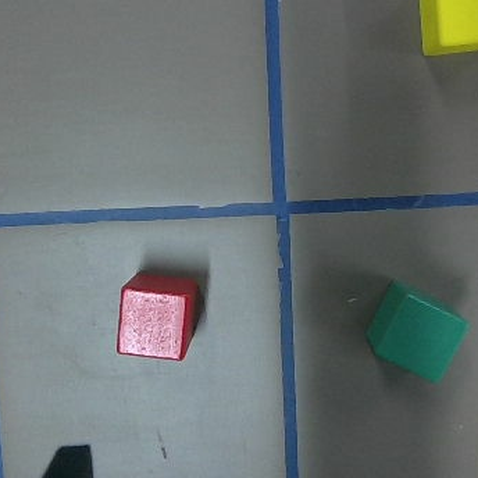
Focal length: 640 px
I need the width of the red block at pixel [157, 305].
roughly 2.1 inches

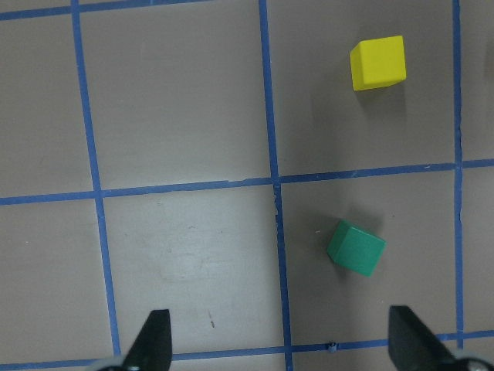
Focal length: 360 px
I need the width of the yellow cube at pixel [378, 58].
roughly 2.4 inches

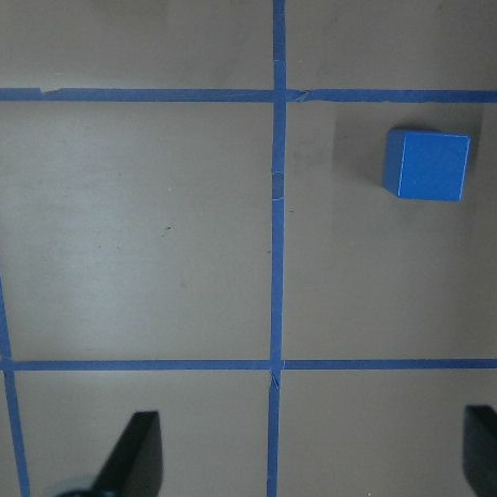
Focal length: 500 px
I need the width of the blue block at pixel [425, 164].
roughly 2.5 inches

